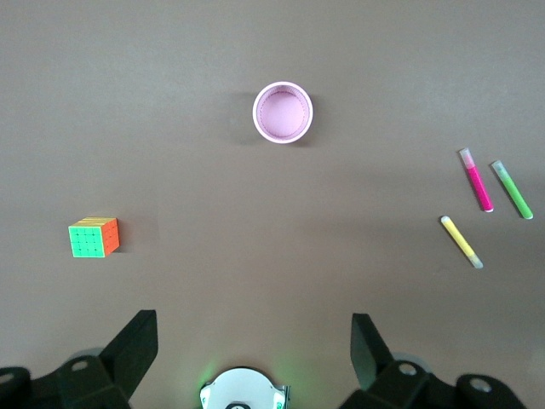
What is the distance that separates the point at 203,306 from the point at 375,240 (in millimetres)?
375

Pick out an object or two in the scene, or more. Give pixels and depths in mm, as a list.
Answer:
- pink cup (283,112): 573 mm

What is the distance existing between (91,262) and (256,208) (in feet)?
1.169

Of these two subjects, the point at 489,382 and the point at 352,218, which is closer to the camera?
the point at 489,382

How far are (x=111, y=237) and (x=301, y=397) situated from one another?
53.7cm

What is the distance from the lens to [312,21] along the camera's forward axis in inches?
21.49

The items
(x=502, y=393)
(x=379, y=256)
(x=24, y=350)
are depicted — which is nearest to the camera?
(x=502, y=393)

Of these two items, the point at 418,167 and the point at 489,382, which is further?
the point at 418,167

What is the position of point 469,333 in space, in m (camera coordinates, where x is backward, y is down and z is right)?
(-0.689, 0.264, 0.410)

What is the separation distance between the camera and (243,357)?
715 mm

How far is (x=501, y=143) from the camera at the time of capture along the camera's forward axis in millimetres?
590

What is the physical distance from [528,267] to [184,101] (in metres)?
0.734

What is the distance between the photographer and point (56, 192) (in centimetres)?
62.9

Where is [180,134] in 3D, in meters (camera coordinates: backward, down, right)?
(-0.597, -0.134, -0.172)

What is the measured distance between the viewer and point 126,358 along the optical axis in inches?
4.75

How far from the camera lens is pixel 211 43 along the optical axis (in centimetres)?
55.7

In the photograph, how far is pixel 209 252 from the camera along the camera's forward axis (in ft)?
2.149

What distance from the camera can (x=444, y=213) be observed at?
625 millimetres
